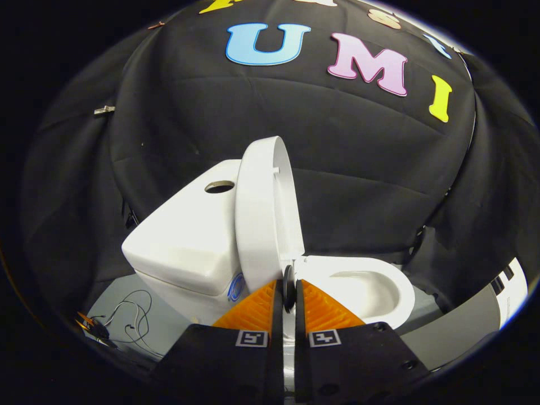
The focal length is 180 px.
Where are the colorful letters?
The letters are on the black fabric behind the toilet.

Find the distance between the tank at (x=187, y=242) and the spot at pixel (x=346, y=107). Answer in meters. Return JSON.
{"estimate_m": 0.76}

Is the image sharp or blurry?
Sharp

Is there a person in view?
No, nobody is visible.

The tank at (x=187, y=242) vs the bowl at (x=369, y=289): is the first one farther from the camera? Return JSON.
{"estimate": false}

